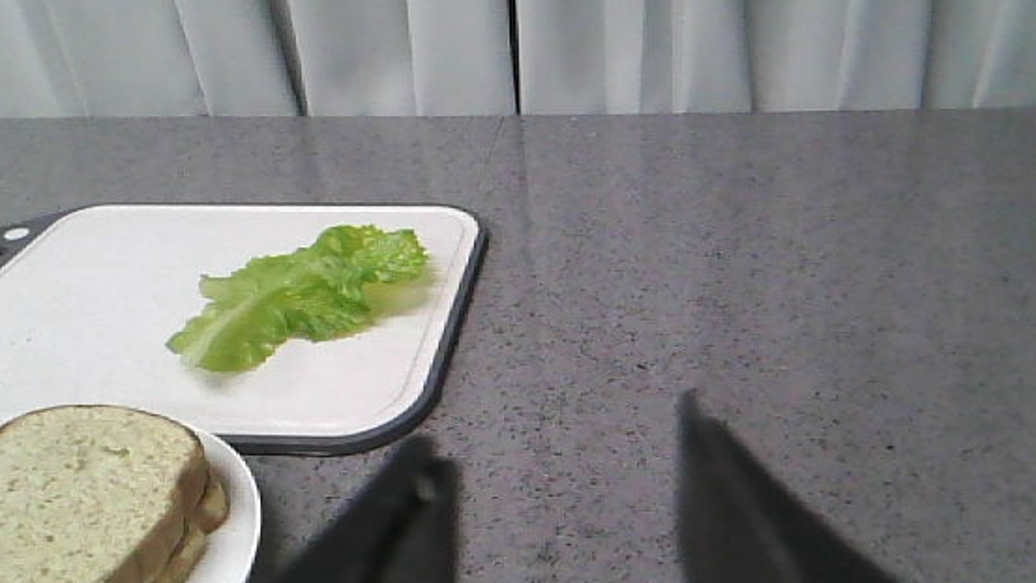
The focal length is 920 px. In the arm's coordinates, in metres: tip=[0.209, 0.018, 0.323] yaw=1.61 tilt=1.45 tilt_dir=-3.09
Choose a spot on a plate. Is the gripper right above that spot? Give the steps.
Plate: pixel (223, 557)
Going straight down, the gripper lands: below the image
Offset right in the image ≈ -0.151 m
Offset up in the image ≈ 0.183 m
Image right, in the arm's axes = (cos(yaw), sin(yaw)) = (cos(1.61), sin(1.61)) = (-0.039, 0.999)
Image up, in the arm's axes = (-sin(yaw), cos(yaw)) = (-0.999, -0.039)
Move = offset right × image right + offset up × image up = -0.151 × (-0.039, 0.999) + 0.183 × (-0.999, -0.039) = (-0.177, -0.158) m
New position = tip + move = (0.209, 0.018) + (-0.177, -0.158) = (0.032, -0.140) m
Length of the move = √((-0.177)² + (-0.158)²) = 0.237 m
Lined up (within 0.02 m)? 0.237 ≥ 0.02, so no
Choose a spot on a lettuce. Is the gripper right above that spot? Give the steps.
Lettuce: pixel (298, 295)
Going straight down, the gripper lands: below the image
Offset right in the image ≈ -0.164 m
Offset up in the image ≈ 0.366 m
Image right, in the arm's axes = (cos(yaw), sin(yaw)) = (cos(1.61), sin(1.61)) = (-0.039, 0.999)
Image up, in the arm's axes = (-sin(yaw), cos(yaw)) = (-0.999, -0.039)
Move = offset right × image right + offset up × image up = -0.164 × (-0.039, 0.999) + 0.366 × (-0.999, -0.039) = (-0.359, -0.178) m
New position = tip + move = (0.209, 0.018) + (-0.359, -0.178) = (-0.150, -0.160) m
Length of the move = √((-0.359)² + (-0.178)²) = 0.401 m
Lined up (within 0.02 m)? 0.401 ≥ 0.02, so no
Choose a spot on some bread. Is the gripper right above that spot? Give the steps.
Bread: pixel (55, 520)
Going straight down, the gripper lands: below the image
Offset right in the image ≈ -0.190 m
Offset up in the image ≈ 0.156 m
Image right, in the arm's axes = (cos(yaw), sin(yaw)) = (cos(1.61), sin(1.61)) = (-0.039, 0.999)
Image up, in the arm's axes = (-sin(yaw), cos(yaw)) = (-0.999, -0.039)
Move = offset right × image right + offset up × image up = -0.190 × (-0.039, 0.999) + 0.156 × (-0.999, -0.039) = (-0.148, -0.196) m
New position = tip + move = (0.209, 0.018) + (-0.148, -0.196) = (0.061, -0.178) m
Length of the move = √((-0.148)² + (-0.196)²) = 0.246 m
Lined up (within 0.02 m)? 0.246 ≥ 0.02, so no
